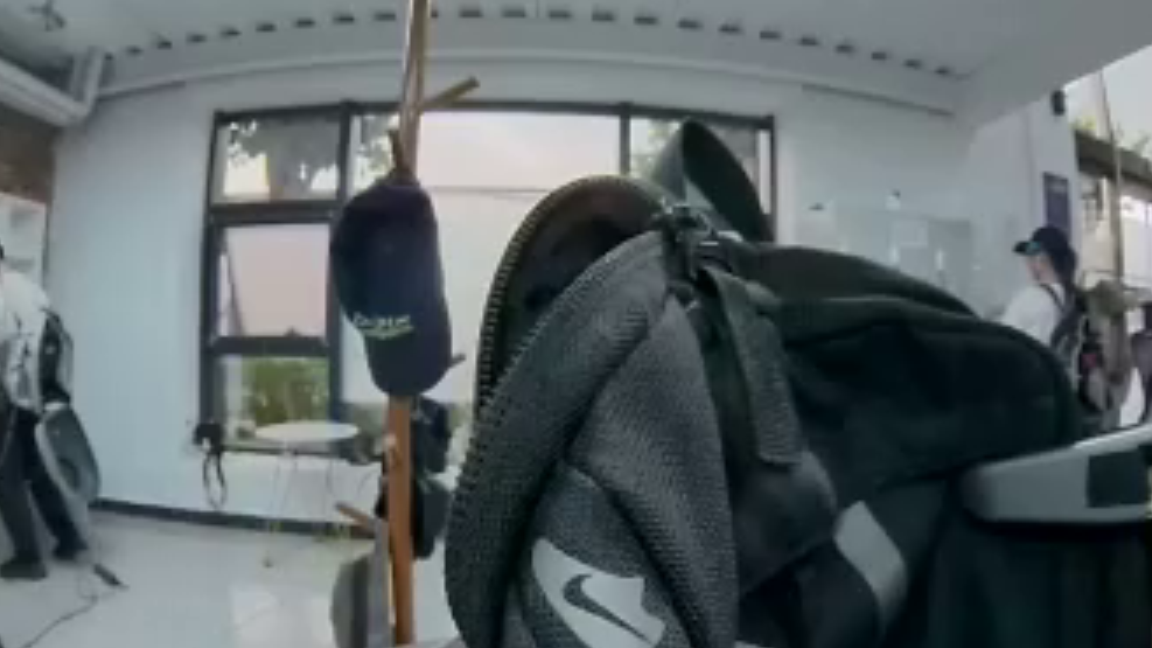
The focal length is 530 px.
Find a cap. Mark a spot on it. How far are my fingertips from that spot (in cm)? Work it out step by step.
Where the fingertips would meet: pixel (585, 624), depth: about 11.0 cm
Cap: pixel (383, 236), depth: about 61.9 cm
Forward = object depth - fingertip depth = 61.9 - 11.0 = 50.9 cm
Right of the fingertips: about -21.0 cm
Down from the fingertips: about -23.1 cm
Total distance = sqrt(forward^2 + right^2 + down^2) = sqrt(50.9^2 + (-21.0)^2 + (-23.1)^2) = 59.7 cm
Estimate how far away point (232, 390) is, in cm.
297.9
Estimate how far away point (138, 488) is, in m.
2.76
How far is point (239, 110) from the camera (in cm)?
288.5
